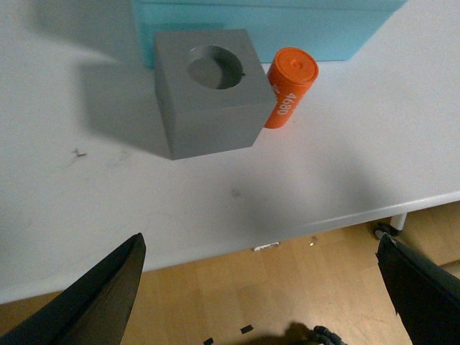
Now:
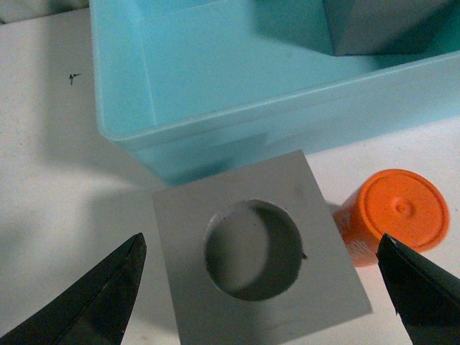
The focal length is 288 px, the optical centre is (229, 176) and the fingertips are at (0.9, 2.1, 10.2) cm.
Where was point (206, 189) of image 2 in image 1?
[188, 37]
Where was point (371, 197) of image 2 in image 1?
[281, 57]
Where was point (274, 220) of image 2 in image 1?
[226, 63]
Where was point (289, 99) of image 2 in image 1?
out of view
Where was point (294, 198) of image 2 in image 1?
[239, 49]
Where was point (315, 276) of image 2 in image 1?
[248, 83]
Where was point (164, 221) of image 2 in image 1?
[162, 47]
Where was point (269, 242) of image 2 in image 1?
[223, 75]
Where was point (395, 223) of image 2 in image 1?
[292, 70]
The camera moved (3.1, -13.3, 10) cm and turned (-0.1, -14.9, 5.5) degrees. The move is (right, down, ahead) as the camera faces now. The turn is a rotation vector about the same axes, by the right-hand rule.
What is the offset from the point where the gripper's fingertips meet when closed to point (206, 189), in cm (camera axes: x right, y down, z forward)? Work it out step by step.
In image 1: (188, 37)
Lens distortion: small
With the camera's turn undone = (188, 37) rotated by (0.1, 14.9, -5.5) degrees = (250, 39)
Shift in y = 39 - 189 = -150 px
Pixels from centre = 39 - 176 = -137 px
Depth = (focal length * move down - pixels from centre * move ahead) / shift = (288 * (-13.3) - (-137) * 10) / (-150) = (-3830.4 - (-1370)) / (-150) = -2460.4 / (-150) = 16.4 cm
Right of the camera = (x - centre x) * depth / focal length = (206 - 229) * 16.4 / 288 = -1.3 cm
Down from the camera = (y - centre y) * depth / focal length = (189 - 176) * 16.4 / 288 = 0.7 cm
From the fingertips = (right, down, depth) - fingertips = (-1.3, 0.7, 16.4) - (0.9, 2.1, 10.2) = (-2.2, -1.4, 6.2) cm
Between the fingers? no
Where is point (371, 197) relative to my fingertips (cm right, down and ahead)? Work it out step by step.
In image 1: (281, 57)
Lens distortion: small
With the camera's turn undone = (281, 57) rotated by (0.1, 14.9, -5.5) degrees = (351, 38)
Shift in y = 38 - 197 = -159 px
Pixels from centre = 38 - 176 = -138 px
Depth = (focal length * move down - pixels from centre * move ahead) / shift = (288 * (-13.3) - (-138) * 10) / (-159) = (-3830.4 - (-1380)) / (-159) = -2450.4 / (-159) = 15.4 cm
Right of the camera = (x - centre x) * depth / focal length = (371 - 229) * 15.4 / 288 = 7.6 cm
Down from the camera = (y - centre y) * depth / focal length = (197 - 176) * 15.4 / 288 = 1.1 cm
From the fingertips = (right, down, depth) - fingertips = (7.6, 1.1, 15.4) - (0.9, 2.1, 10.2) = (6.7, -1.0, 5.2) cm
Between the fingers? no
